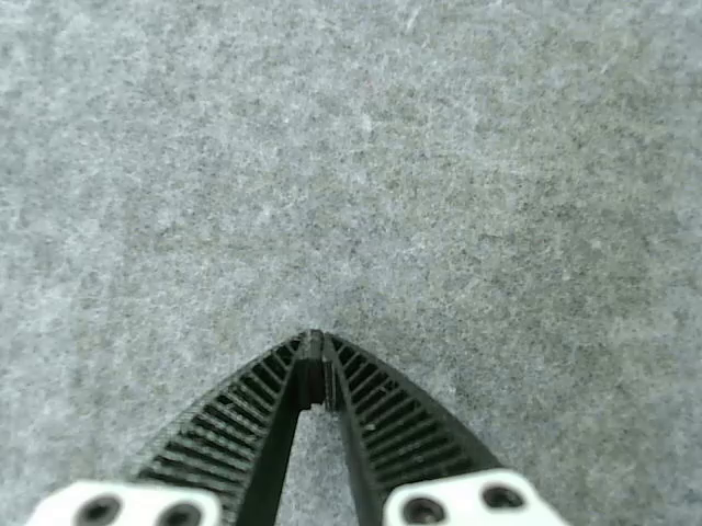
The estimated depth of the spot at pixel <265, 470> from the camera is 89mm.
The estimated depth of the spot at pixel <403, 442> from the camera is 89mm.
The estimated depth of the spot at pixel <575, 363> from the camera is 132mm.
The estimated depth of the spot at pixel <476, 381> from the camera is 132mm.
The estimated depth of the spot at pixel <348, 24> from the camera is 146mm.
The estimated depth of the spot at pixel <257, 138> from the camera is 143mm.
